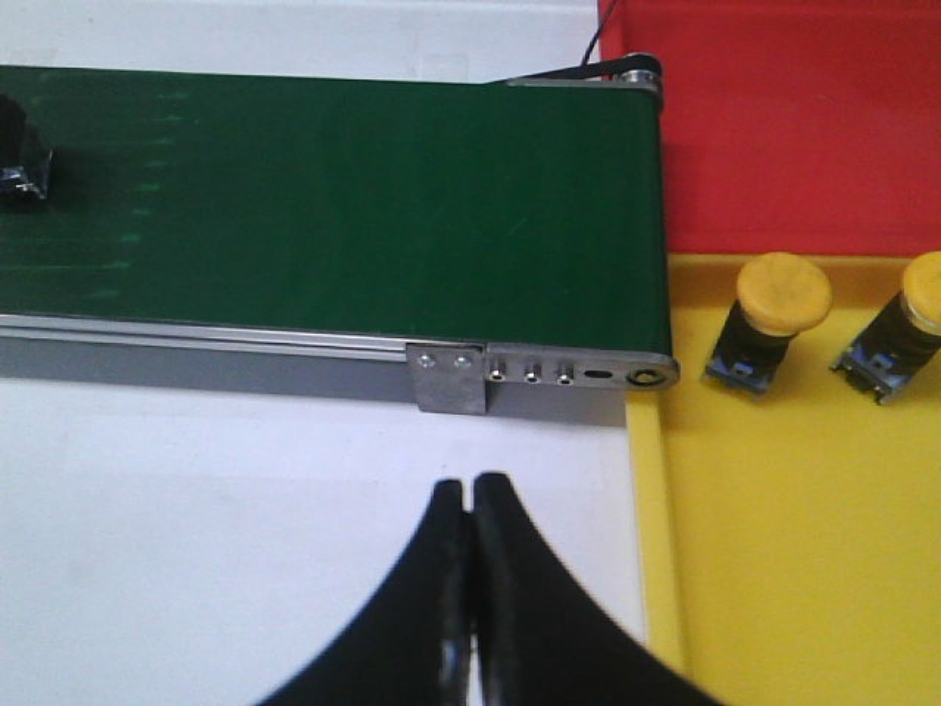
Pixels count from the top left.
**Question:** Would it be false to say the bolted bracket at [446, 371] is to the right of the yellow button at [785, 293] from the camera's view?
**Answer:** yes

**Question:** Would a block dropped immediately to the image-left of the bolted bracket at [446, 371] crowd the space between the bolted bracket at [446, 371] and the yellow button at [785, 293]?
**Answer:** no

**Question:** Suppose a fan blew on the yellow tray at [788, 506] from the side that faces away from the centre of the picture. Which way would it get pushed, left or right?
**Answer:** left

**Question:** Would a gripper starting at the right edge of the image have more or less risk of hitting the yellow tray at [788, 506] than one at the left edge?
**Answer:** more

